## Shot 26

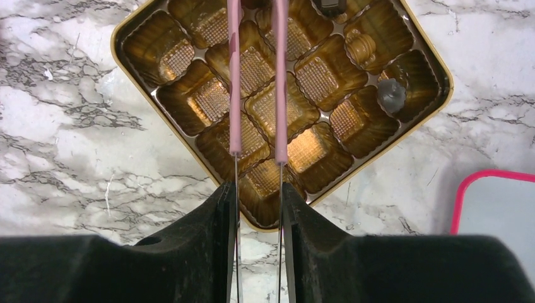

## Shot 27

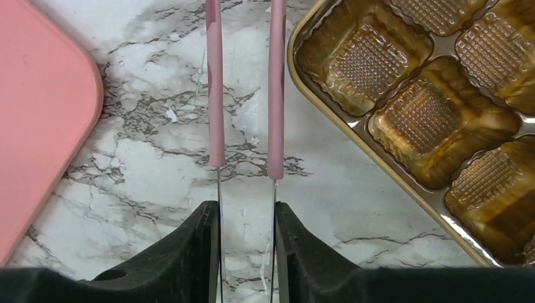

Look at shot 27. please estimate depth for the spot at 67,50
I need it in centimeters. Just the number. 21.9
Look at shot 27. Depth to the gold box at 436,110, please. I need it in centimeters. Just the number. 17.9
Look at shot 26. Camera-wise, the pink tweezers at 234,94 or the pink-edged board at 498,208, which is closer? pink tweezers
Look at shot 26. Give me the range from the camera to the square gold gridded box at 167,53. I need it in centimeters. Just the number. 23.0
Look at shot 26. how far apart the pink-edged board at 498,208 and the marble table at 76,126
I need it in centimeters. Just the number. 37.0
